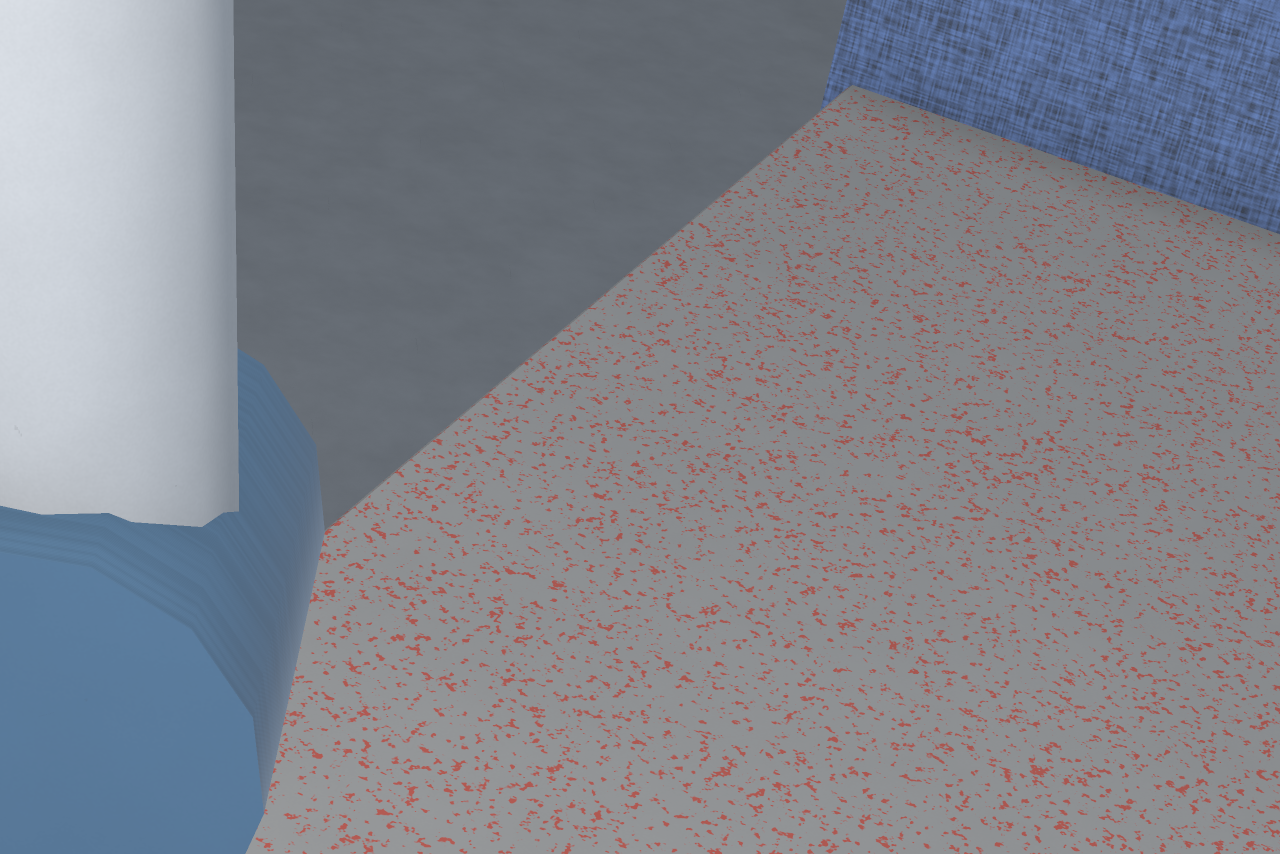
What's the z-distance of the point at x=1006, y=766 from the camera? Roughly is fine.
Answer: 102 cm.
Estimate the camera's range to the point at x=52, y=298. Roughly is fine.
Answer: Somewhere near 61 cm.
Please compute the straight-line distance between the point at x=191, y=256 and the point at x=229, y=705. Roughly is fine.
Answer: roughly 9 cm
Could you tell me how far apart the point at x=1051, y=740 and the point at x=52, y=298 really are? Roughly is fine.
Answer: Just about 51 cm.
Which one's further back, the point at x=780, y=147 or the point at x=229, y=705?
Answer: I'd go with the point at x=780, y=147.
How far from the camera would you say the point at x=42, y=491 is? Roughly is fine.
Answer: I'd estimate 63 cm.
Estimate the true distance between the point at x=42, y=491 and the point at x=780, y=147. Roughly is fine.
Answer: It comes to 82 cm.
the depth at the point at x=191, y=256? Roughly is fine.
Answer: Around 62 cm.
